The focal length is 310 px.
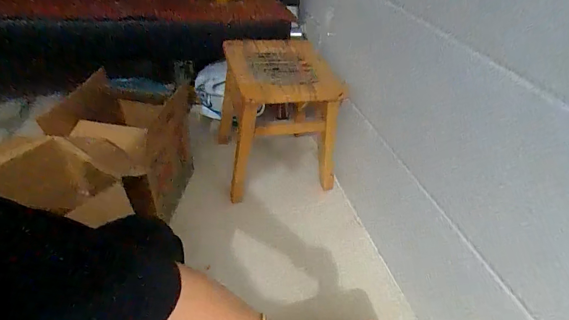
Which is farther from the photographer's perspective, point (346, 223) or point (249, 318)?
point (346, 223)

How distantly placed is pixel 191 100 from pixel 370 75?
0.76 m

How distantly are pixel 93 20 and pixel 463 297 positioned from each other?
1243mm

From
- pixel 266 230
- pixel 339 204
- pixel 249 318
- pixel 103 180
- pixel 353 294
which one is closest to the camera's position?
pixel 249 318

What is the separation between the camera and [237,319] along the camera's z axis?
333 mm

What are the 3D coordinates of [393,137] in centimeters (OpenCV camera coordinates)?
(32.3, -6.5, 93.1)

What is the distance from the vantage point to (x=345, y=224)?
992 millimetres

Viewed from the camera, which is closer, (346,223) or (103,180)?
(103,180)

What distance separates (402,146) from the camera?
0.94 meters

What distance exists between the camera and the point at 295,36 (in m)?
1.16

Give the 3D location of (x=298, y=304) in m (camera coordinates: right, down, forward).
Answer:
(0.036, 0.367, 0.800)

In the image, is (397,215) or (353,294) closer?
(353,294)

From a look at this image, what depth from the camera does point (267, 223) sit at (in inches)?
36.59

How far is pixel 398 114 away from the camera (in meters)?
0.90

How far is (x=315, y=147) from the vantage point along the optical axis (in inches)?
46.76

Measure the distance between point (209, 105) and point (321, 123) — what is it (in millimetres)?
504

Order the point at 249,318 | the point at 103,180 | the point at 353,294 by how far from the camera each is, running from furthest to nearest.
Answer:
the point at 353,294 → the point at 103,180 → the point at 249,318

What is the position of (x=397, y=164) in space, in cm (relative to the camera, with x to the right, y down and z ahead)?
(34.7, 1.5, 96.5)

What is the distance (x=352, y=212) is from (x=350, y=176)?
0.12 metres

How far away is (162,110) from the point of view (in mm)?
901

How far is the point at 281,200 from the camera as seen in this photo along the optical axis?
1.12 meters

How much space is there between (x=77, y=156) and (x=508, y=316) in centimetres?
99.2

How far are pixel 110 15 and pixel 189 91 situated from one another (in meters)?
0.41
